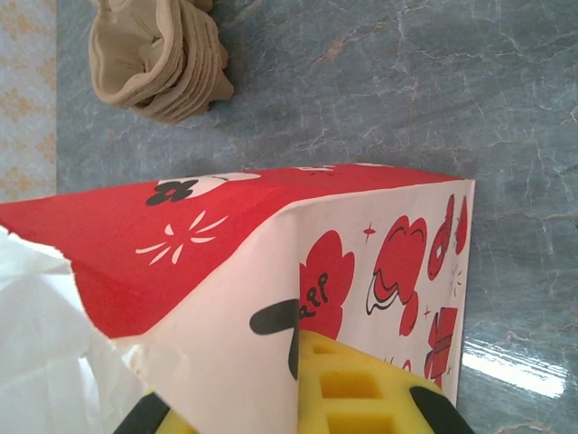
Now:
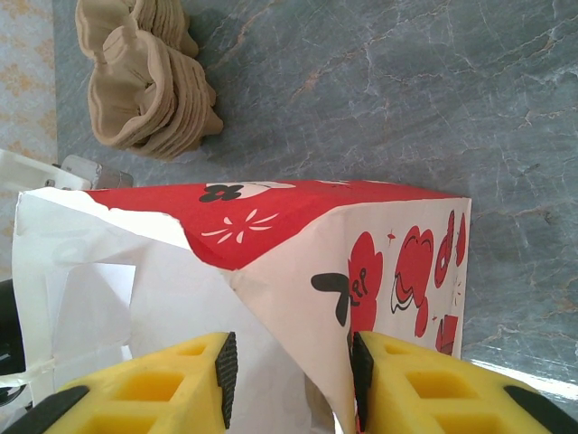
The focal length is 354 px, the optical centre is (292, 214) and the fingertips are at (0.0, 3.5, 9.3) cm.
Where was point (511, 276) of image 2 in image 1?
[529, 282]
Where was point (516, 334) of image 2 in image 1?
[525, 343]
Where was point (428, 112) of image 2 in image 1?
[461, 97]
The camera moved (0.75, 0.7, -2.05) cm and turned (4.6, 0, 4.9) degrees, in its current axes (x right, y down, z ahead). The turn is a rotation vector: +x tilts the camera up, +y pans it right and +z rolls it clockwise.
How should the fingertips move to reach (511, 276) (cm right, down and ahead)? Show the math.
In image 1: (529, 282)
Lens distortion: small
Corrected for the turn = (529, 282) rotated by (-4.6, 0, -4.9) degrees = (539, 291)
Parallax in x = 539 - 511 = 28 px
Pixels from centre = 539 - 292 = 247 px
Depth = (focal length * move right - pixels from centre * move ahead) / parallax = (354 * 0.75 - 247 * (-2.05)) / 28 = (265.5 - (-506.35)) / 28 = 771.85 / 28 = 27.6 cm
Right of the camera ≈ 17.3 cm
Down from the camera ≈ 4.9 cm
Offset = (right, down, depth) - fingertips = (17.3, 4.9, 27.6) - (0.0, 3.5, 9.3) = (17.3, 1.4, 18.3) cm
Would closing now pinch that exact spot? no
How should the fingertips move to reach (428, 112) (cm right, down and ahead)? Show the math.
In image 1: (461, 97)
Lens distortion: small
Corrected for the turn = (461, 97) rotated by (-4.6, 0, -4.9) degrees = (448, 114)
Parallax in x = 448 - 428 = 20 px
Pixels from centre = 448 - 292 = 156 px
Depth = (focal length * move right - pixels from centre * move ahead) / parallax = (354 * 0.75 - 156 * (-2.05)) / 20 = (265.5 - (-319.8)) / 20 = 585.3 / 20 = 29.3 cm
Right of the camera = (x - centre x) * depth / focal length = (428 - 292) * 29.3 / 354 = 11.3 cm
Down from the camera = (y - centre y) * depth / focal length = (112 - 214) * 29.3 / 354 = -8.4 cm
Offset = (right, down, depth) - fingertips = (11.3, -8.4, 29.3) - (0.0, 3.5, 9.3) = (11.3, -11.9, 20.0) cm
Would closing now pinch that exact spot? no
